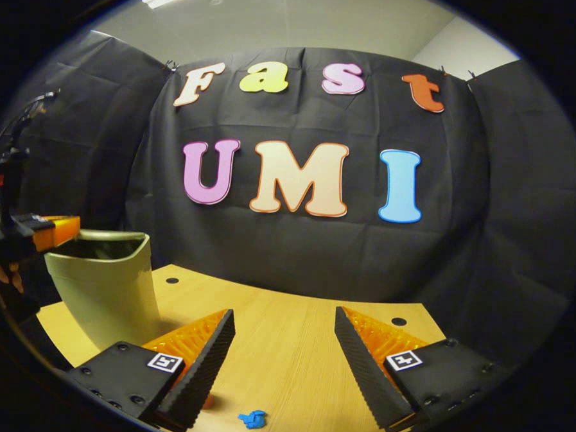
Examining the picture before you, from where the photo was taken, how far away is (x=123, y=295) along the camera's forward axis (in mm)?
242

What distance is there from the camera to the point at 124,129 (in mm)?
776

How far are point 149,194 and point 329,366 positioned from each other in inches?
43.42

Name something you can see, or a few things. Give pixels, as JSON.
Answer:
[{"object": "garbage bin", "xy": [103, 291]}]

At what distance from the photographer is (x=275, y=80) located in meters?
0.782

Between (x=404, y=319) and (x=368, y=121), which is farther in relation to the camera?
(x=368, y=121)

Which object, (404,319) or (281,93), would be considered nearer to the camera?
(404,319)

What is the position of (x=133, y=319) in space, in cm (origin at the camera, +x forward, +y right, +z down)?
(25.5, -27.6, 20.1)

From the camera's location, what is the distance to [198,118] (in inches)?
33.13

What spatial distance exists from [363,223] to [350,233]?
62 mm

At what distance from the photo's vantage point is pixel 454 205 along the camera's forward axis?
0.615 m

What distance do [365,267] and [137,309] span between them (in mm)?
698

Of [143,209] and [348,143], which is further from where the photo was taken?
[143,209]

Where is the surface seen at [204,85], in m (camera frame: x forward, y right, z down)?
(0.836, -0.419, -0.787)

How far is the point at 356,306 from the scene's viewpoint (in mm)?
672

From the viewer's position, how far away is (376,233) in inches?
27.03

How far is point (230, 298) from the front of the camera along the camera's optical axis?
2.189 ft

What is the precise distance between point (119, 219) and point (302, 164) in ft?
3.421
